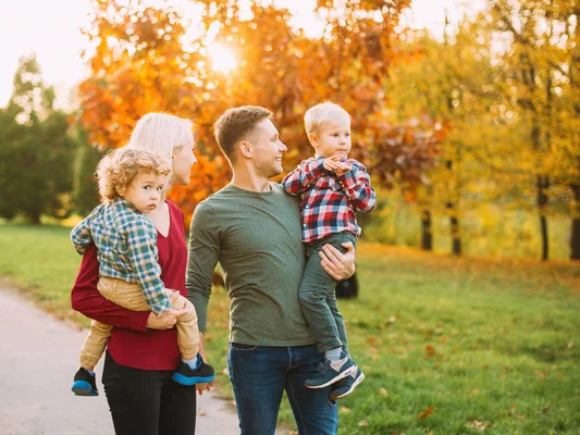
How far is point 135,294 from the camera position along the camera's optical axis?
7.95ft

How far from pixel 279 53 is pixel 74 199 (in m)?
25.1

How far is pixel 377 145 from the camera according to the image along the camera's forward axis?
903 centimetres

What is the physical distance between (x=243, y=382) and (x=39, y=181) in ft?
99.8

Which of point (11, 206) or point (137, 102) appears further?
point (11, 206)

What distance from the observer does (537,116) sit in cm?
1451

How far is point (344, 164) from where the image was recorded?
9.52 ft

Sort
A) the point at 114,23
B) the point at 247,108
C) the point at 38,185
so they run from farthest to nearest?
the point at 38,185, the point at 114,23, the point at 247,108

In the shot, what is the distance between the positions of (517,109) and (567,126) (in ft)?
11.1

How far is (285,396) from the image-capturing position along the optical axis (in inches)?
219

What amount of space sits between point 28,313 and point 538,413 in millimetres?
6593

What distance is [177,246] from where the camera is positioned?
8.53 ft

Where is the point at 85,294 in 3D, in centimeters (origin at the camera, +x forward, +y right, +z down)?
(245, -80, 30)

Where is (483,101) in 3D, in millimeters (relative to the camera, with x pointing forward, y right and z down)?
(17440, 5340, -3196)

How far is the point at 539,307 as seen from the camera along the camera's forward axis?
10.7 meters

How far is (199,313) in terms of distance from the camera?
2.77 metres

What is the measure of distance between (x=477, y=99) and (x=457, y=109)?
871 millimetres

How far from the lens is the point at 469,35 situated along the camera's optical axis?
17450 millimetres

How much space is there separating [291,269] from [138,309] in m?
0.70

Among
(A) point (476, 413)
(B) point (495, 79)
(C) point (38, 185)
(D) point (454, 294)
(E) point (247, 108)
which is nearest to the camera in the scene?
(E) point (247, 108)

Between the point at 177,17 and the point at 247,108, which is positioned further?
the point at 177,17

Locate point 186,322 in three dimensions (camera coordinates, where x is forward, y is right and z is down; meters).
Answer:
(2.54, -0.42, 0.42)
